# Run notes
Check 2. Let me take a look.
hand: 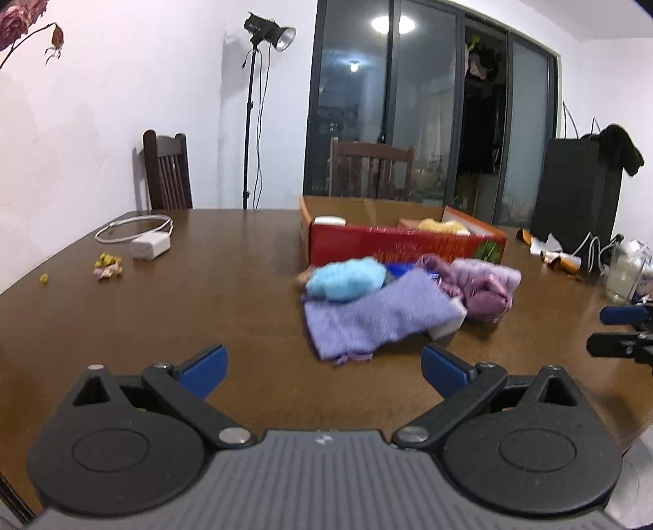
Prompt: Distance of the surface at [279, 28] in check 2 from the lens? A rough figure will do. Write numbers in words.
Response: fifty-two inches

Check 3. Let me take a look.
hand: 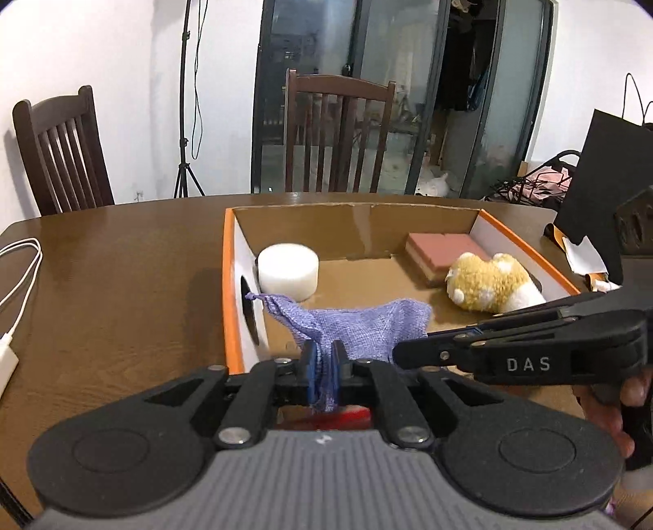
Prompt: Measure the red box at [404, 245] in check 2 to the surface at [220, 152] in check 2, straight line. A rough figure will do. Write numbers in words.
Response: seventy-one inches

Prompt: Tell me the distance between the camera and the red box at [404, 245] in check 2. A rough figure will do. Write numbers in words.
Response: sixteen inches

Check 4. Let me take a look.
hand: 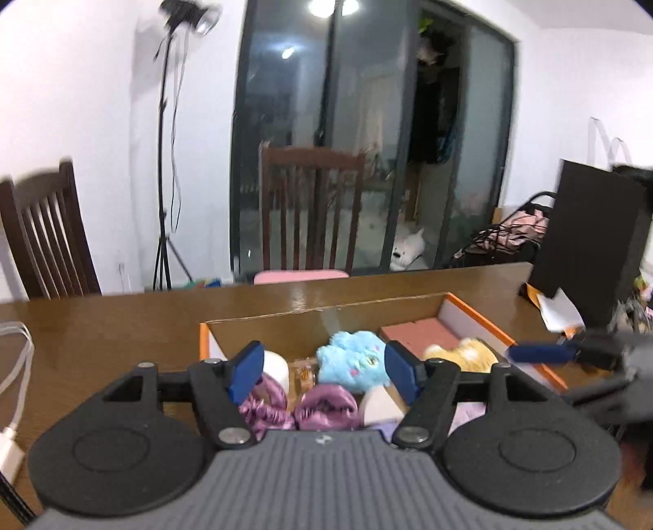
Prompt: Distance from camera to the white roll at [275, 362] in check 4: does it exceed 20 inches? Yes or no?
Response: no

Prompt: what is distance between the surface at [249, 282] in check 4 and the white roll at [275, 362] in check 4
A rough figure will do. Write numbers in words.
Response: sixty-seven inches

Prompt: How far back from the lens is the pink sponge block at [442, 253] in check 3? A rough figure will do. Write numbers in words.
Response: thirteen inches

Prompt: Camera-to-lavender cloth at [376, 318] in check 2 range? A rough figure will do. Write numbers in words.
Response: eleven inches

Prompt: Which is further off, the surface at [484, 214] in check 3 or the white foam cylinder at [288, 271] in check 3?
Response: the surface at [484, 214] in check 3

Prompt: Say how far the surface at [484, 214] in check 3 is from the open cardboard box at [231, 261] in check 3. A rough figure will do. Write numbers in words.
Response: thirteen inches

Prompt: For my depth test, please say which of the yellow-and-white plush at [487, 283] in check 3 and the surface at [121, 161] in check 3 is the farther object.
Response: the surface at [121, 161] in check 3

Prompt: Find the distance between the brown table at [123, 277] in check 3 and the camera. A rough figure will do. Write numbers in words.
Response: eleven inches

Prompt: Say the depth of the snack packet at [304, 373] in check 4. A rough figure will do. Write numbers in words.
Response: thirteen inches

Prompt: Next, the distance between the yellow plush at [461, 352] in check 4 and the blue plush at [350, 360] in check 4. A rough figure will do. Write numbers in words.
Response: five inches

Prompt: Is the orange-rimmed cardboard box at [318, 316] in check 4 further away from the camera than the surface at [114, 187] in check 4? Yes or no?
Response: no

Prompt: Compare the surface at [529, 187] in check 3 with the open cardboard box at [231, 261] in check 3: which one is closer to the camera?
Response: the open cardboard box at [231, 261] in check 3

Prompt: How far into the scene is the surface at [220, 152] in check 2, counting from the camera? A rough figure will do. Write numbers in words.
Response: seventy-three inches

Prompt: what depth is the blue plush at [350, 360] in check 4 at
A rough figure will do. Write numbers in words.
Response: twelve inches

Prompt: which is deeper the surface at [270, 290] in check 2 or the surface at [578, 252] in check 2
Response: the surface at [578, 252] in check 2

